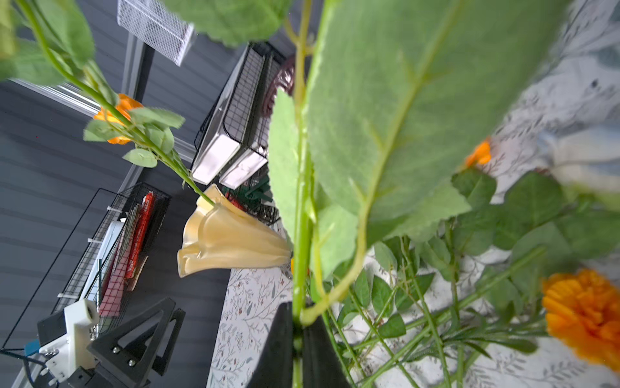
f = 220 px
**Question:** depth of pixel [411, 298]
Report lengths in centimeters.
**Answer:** ~26 centimeters

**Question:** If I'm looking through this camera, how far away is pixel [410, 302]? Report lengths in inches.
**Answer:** ~10 inches

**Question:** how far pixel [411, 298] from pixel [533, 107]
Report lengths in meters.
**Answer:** ~0.25 meters

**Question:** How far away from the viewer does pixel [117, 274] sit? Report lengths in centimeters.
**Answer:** ~48 centimeters

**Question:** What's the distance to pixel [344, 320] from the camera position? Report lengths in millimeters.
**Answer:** ~330 millimeters

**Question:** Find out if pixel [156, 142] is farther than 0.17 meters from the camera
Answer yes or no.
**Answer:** yes

